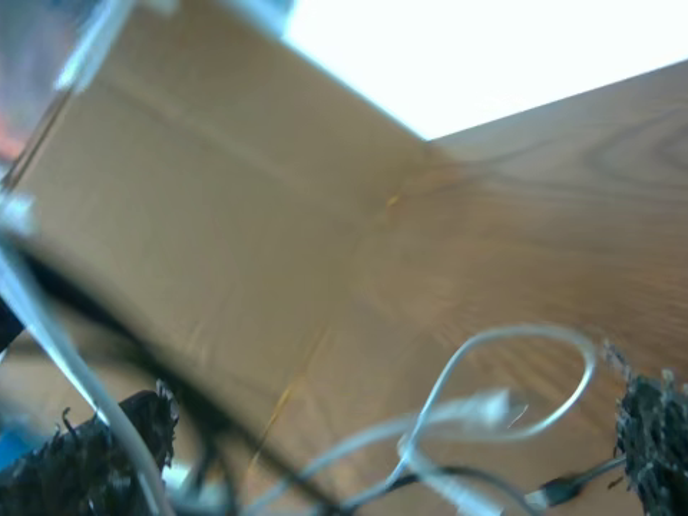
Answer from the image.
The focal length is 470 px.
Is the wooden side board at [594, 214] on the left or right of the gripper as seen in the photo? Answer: right
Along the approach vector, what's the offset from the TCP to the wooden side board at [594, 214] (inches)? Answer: approx. 13.7in
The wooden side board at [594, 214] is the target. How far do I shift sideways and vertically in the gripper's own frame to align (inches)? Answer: right 7.9in, then down 3.0in
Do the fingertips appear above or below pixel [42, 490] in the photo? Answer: above
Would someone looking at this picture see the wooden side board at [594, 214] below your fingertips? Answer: no
